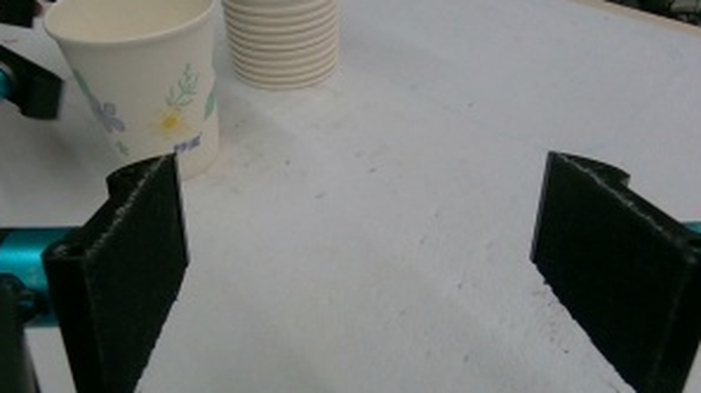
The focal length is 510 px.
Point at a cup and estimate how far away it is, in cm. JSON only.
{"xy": [137, 50], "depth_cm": 20.5}
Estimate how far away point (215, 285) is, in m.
0.21
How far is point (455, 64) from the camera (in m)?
0.34
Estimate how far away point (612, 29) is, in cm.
37.4
